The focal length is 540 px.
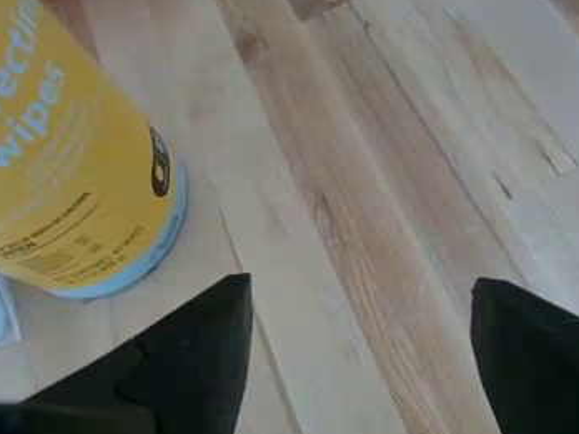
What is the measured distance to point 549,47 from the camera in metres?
0.29

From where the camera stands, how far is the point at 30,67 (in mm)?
186

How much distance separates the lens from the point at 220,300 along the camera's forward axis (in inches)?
3.59

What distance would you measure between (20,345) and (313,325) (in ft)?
0.53

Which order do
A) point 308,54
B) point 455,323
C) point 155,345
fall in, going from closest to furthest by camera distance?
point 155,345 → point 455,323 → point 308,54

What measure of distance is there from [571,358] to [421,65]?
260 mm

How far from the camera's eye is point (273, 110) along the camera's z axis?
318 mm

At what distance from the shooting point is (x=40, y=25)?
7.60 inches

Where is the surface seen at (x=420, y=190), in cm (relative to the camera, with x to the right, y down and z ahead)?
(6.8, -1.4, 27.6)

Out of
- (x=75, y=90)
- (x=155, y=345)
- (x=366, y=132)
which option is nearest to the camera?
(x=155, y=345)

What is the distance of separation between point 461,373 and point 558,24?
7.84 inches

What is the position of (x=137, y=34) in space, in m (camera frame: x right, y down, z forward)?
(-0.104, -0.125, 0.370)

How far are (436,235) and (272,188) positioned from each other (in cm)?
9.2

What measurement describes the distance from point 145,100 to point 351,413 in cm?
22.5

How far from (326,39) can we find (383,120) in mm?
70

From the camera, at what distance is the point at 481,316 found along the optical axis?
0.10m

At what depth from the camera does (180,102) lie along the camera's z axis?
0.34 m

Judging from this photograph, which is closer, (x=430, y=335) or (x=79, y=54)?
(x=79, y=54)

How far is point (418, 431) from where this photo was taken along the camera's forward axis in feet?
0.77

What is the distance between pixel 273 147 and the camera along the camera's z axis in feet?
1.01

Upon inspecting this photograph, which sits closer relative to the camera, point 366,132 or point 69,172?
point 69,172

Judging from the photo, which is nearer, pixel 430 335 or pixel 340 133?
pixel 430 335

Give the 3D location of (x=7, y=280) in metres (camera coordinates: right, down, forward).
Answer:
(-0.160, 0.036, 0.312)
